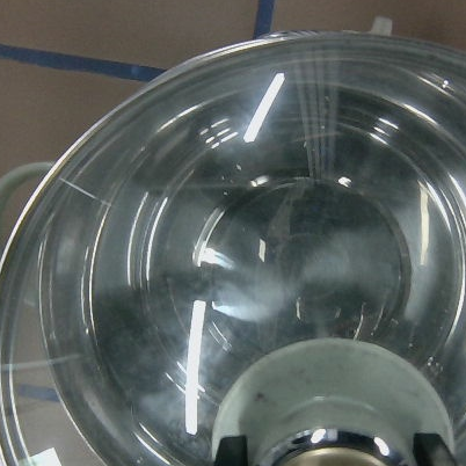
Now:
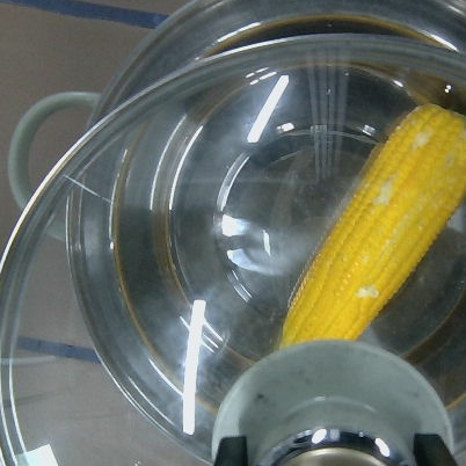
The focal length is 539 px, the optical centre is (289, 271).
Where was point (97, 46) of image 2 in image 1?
[75, 96]
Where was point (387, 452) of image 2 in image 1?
moved
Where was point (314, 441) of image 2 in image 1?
moved
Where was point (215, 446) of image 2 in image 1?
moved
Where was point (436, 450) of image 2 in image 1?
on the gripper
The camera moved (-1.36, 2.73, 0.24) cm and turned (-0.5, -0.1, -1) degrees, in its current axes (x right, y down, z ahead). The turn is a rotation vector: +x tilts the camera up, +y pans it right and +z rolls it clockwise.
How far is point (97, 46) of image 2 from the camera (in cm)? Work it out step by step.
In image 1: (75, 96)
Lens distortion: small
Without the rotation = (75, 96) rotated by (0.5, 0.1, 1) degrees = (79, 87)
Shift in y = 87 - 46 = 41 px
Pixels from centre = 87 - 271 = -184 px
Depth = (focal length * move down - pixels from centre * move ahead) / shift = (539 * 2.73 - (-184) * 0.24) / 41 = (1471.47 - (-44.16)) / 41 = 1515.63 / 41 = 37.0 cm
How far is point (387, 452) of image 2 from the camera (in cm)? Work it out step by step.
In image 1: it moved, so can't triangulate
Depth: about 13.6 cm
